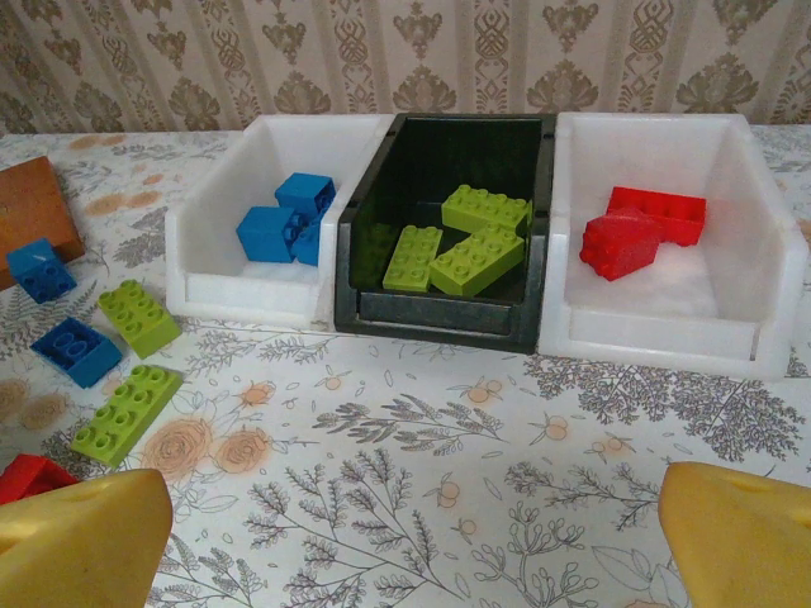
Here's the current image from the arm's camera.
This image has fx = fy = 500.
> If the robot grabbed the long lime brick seen at column 474, row 265 when it meant to grab the lime eight-stud brick seen at column 145, row 323, did it err to the right or left?
1. right
2. left
1. right
> Is it a mistake to think the long lime brick seen at column 474, row 265 is larger in real life than the black rectangular plastic bin seen at column 428, row 152?
1. no
2. yes
2. yes
> To keep a napkin apart from the white bin seen at column 722, row 304, which side of the photo, left or right, should it be placed on?
1. left
2. right
1. left
> To push the lime eight-stud brick seen at column 145, row 323 toward the long lime brick seen at column 474, row 265, should I put my hand on the left or right side of the lime eight-stud brick seen at column 145, row 323, as seen from the camera?
1. right
2. left
2. left
> Would a positive result for the width of the lime eight-stud brick seen at column 145, row 323 minus the width of the black rectangular plastic bin seen at column 428, row 152 indicate a calculation mistake?
1. yes
2. no
1. yes
